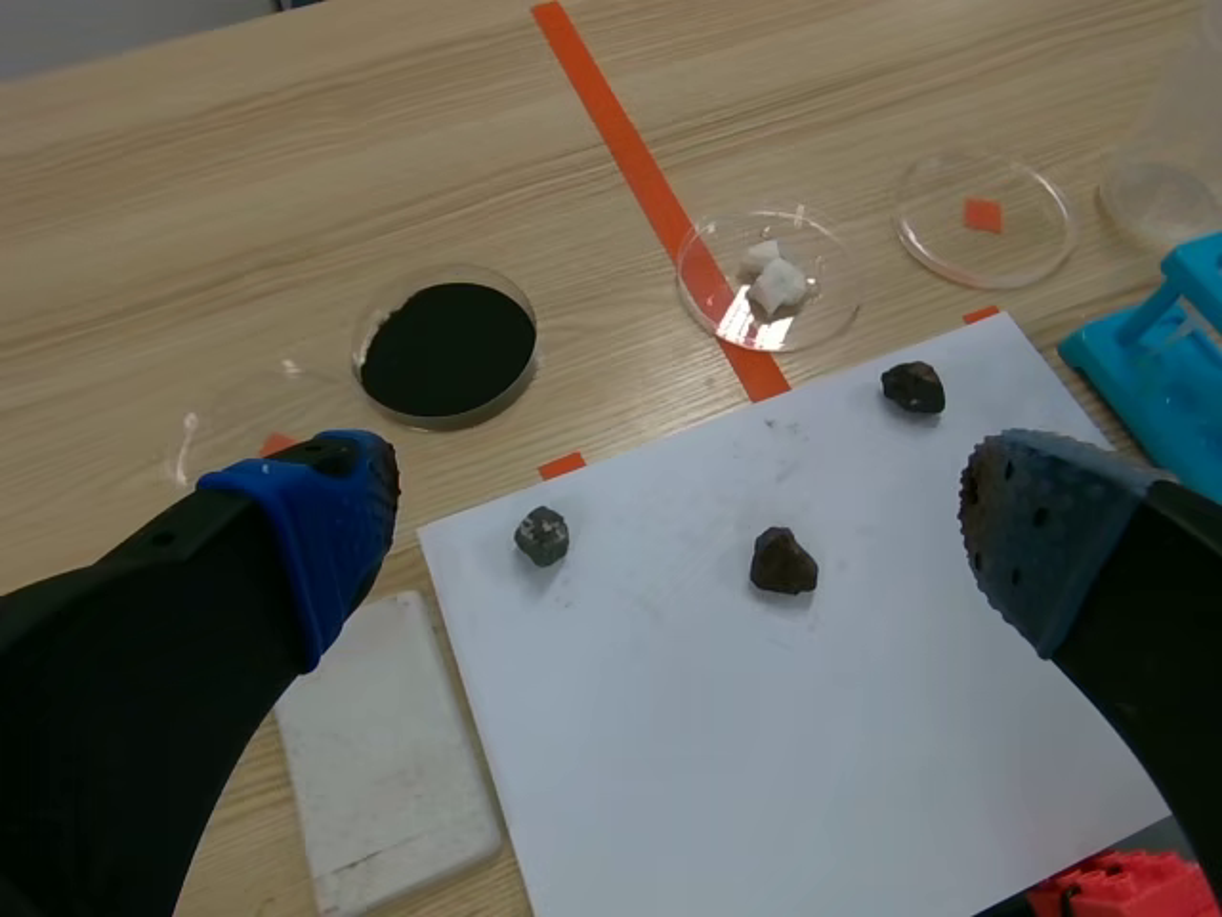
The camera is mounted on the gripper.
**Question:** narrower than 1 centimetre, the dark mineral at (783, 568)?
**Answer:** No.

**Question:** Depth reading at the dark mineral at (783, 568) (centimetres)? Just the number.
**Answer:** 29.3

